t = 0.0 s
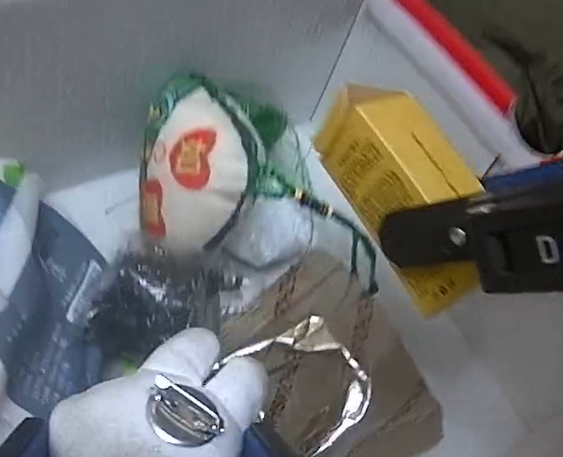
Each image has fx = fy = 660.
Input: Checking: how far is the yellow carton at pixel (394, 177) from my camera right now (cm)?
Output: 20.8 centimetres.
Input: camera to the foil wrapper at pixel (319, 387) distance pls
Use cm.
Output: 22.5 centimetres.
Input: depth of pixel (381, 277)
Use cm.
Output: 30.9 centimetres.
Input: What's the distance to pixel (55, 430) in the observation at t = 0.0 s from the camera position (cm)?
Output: 14.0 centimetres.
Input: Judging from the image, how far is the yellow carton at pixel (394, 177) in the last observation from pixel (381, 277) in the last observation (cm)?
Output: 10.9 centimetres.
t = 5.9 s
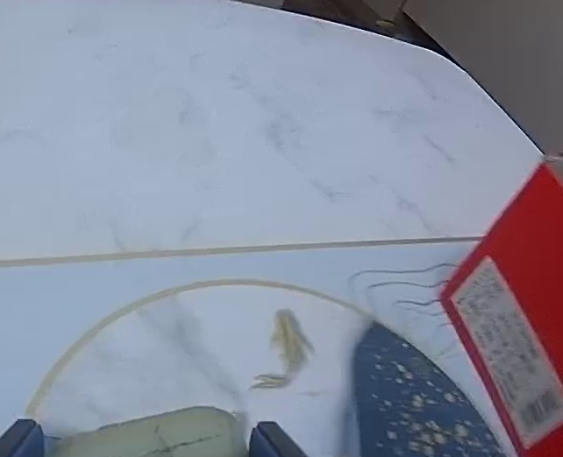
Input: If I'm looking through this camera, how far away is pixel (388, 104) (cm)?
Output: 54.1 centimetres.
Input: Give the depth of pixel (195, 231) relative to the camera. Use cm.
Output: 33.3 centimetres.
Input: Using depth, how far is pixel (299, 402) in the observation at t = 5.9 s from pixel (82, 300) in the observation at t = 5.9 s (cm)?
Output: 10.5 centimetres.
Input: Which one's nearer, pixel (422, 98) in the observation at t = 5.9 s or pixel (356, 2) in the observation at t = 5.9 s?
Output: Pixel (422, 98) in the observation at t = 5.9 s.
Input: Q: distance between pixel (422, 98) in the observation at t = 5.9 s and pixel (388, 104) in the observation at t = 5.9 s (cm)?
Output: 6.0 centimetres.
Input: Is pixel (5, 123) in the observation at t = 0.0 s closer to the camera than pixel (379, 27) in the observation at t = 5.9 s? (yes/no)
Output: Yes.
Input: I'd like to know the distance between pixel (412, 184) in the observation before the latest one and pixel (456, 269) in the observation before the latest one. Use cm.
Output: 2.9 centimetres.
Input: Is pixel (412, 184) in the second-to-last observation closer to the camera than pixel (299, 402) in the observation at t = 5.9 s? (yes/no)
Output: Yes.
